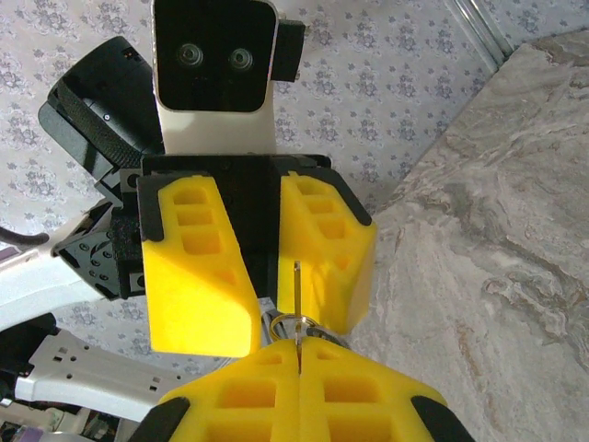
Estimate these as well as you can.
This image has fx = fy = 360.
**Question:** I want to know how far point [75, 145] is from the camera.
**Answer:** Looks like 7.6 in.

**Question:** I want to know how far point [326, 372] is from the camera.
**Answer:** Looks like 2.9 in.

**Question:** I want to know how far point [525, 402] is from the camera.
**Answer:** Looks like 12.6 in.

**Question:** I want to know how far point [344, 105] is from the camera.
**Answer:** Looks like 27.0 in.

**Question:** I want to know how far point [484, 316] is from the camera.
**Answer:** Looks like 15.7 in.

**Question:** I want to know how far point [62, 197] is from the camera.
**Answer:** Looks like 23.9 in.

